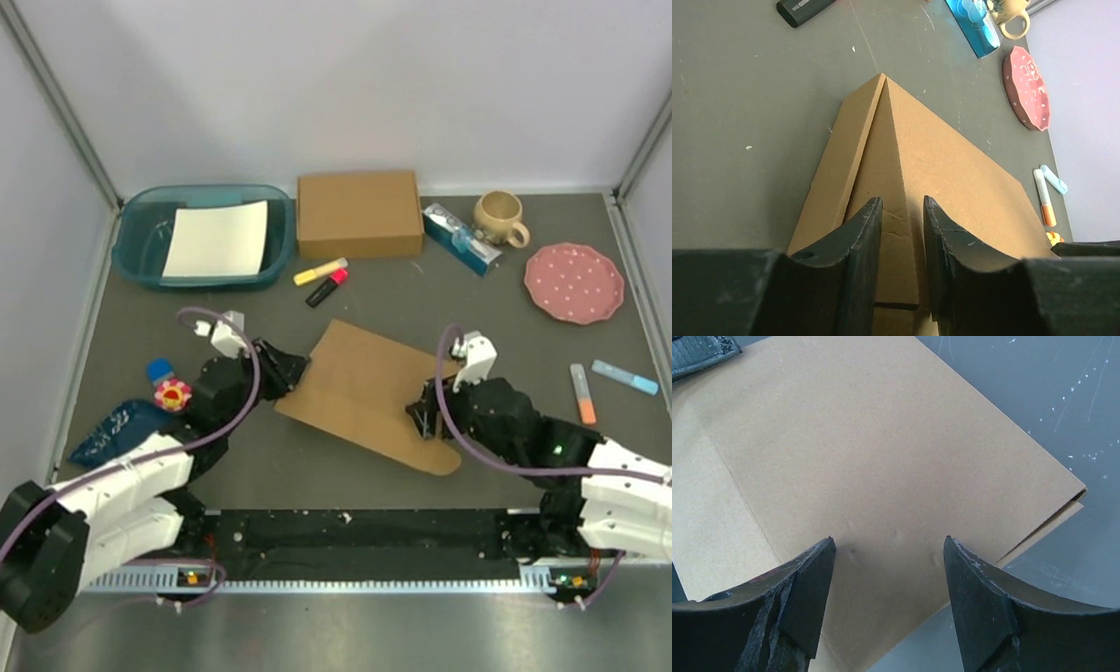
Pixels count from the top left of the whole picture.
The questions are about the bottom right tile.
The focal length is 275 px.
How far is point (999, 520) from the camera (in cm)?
17.1
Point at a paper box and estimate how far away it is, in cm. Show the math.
Position in the image: (882, 441)
Opposite edges: (685, 590), (964, 380)
Apparent span = √((964 - 685)² + (590 - 380)²) = 349 px
True span ≈ 24.4 cm
Distance = focal length · true span / apparent span = 275 · 24.4 / 349 = 19.2 cm
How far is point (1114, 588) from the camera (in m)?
0.210
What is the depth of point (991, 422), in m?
0.203
